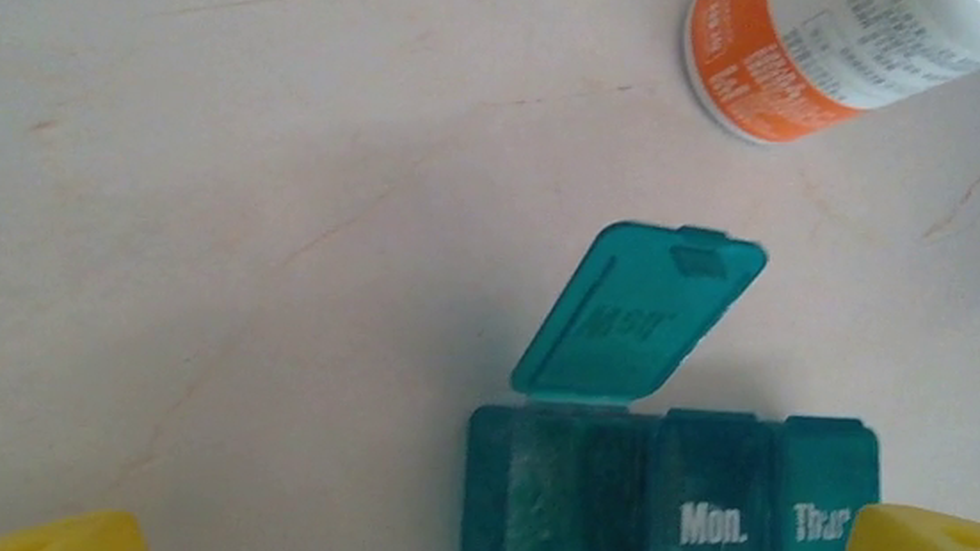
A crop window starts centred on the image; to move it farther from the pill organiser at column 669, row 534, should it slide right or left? left
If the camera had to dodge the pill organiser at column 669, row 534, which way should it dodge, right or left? left
